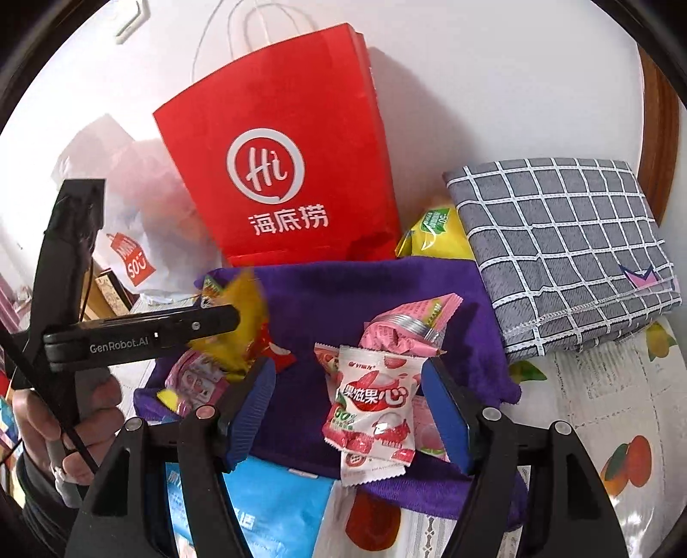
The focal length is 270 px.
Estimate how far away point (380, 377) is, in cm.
16.8
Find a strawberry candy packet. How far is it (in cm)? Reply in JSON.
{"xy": [370, 415], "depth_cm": 15.2}
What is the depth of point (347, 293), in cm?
29.3
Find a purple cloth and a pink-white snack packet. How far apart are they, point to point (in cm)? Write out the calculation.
Purple cloth: pixel (323, 301), depth ≈ 29.7 cm
Pink-white snack packet: pixel (411, 328), depth ≈ 18.0 cm
Difference in the image plane ≈ 7.4 cm
Depth difference = 29.7 − 18.0 = 11.7 cm
Distance = √(difference in the image plane² + depth difference²) = √(7.4² + 11.7²) = 13.8 cm
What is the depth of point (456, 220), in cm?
27.1
